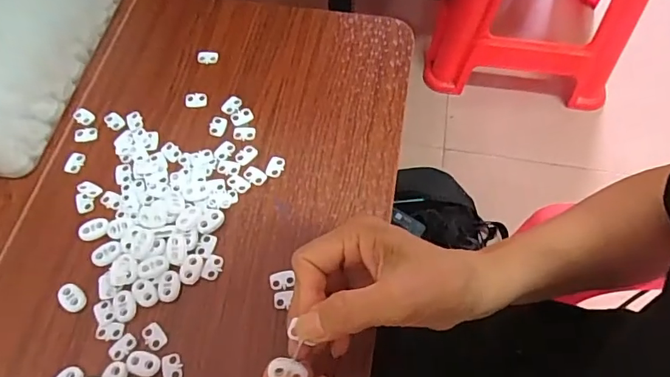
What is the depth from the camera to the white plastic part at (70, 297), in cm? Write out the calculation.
Opposite edges: (57, 297), (86, 297)
Physical size across the line of sight ≈ 2.1 cm
Size in pixels = 86 - 57 = 29 px
Focal length ≈ 490 px
Depth = focal length × physical size / size in pixels = 490 × 2.1 / 29 = 35.5 cm
